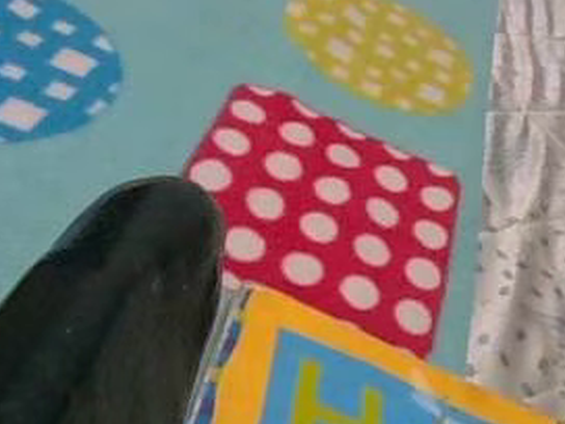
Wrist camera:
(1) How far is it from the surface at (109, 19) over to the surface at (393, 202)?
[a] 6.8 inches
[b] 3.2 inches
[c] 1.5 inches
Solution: a
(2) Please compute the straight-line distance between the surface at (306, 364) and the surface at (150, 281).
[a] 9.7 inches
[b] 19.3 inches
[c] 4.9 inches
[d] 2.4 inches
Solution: a
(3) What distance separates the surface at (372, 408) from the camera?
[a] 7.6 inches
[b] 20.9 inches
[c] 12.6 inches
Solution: c
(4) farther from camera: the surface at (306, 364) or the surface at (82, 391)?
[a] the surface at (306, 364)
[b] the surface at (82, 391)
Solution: a
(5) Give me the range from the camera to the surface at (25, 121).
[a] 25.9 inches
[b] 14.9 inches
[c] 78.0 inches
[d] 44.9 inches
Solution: b
